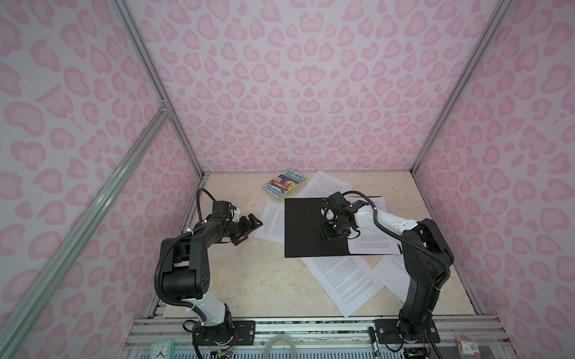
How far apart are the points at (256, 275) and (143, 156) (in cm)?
59.5
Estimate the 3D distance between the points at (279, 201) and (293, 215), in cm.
10.5
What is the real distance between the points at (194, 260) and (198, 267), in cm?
1.8
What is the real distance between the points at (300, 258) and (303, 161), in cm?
53.5
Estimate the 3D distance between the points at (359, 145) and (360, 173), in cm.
16.5
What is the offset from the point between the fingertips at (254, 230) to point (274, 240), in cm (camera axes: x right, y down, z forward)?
8.2, 4.5, 1.5
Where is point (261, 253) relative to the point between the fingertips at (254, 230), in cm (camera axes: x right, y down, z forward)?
3.4, 9.3, -2.1
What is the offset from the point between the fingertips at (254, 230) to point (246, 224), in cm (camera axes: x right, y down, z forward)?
-1.2, -4.1, -10.2
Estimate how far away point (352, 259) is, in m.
0.91
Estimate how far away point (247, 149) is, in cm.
115.5
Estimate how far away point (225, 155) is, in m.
1.18
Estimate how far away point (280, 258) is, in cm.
92.0
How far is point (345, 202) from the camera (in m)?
0.77
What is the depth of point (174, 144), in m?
1.03
